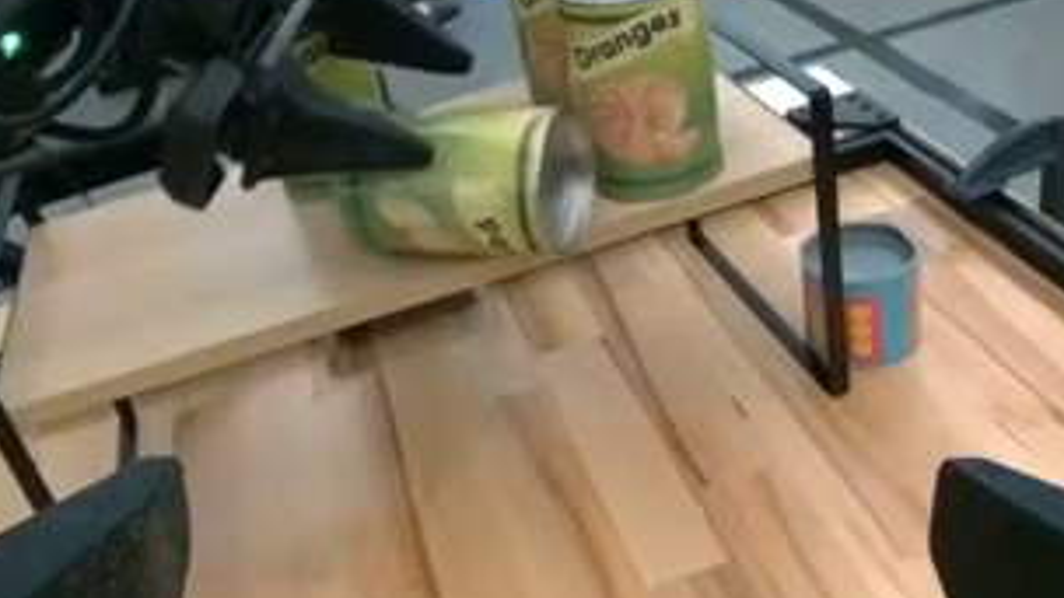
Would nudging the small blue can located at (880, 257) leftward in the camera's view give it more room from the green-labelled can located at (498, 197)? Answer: no
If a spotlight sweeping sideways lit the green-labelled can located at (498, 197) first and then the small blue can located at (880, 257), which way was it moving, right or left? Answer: right
